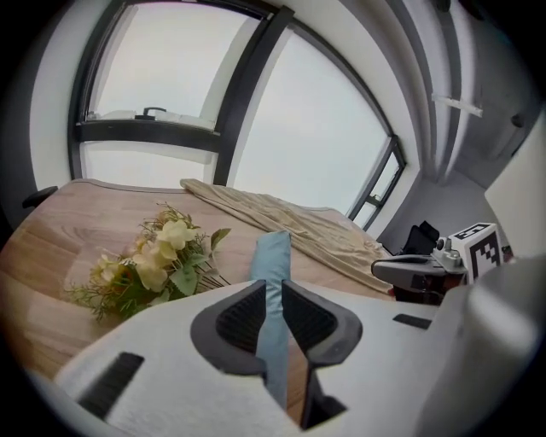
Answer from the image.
Kindly provide the distance between the umbrella at (273,253) and the point at (234,127). In centimetres, please. Number only.
63.1
What's the camera depth reading for the umbrella at (273,253), in centimetres? Number only.
18.9
Along the viewing direction, how far away is the point at (254,292), in centimetres? Number only.
8.4
I want the one farther from the camera, the point at (234,127) or the point at (315,125).
point at (315,125)
How much more distant from the viewpoint is the point at (302,184) than the point at (215,130), in centimetres? Number only.
52.1
